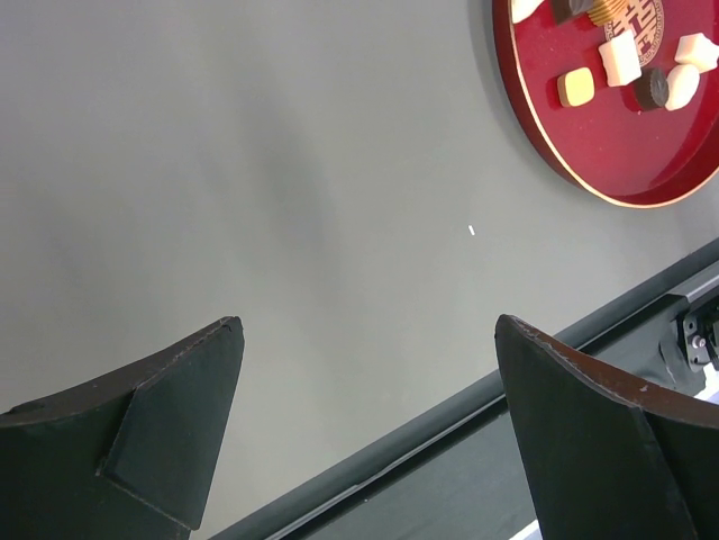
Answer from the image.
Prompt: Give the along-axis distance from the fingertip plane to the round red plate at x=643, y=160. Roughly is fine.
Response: 0.25m

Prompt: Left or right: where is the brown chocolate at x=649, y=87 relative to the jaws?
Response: Right

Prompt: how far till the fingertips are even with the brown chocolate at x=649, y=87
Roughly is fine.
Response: 0.27m

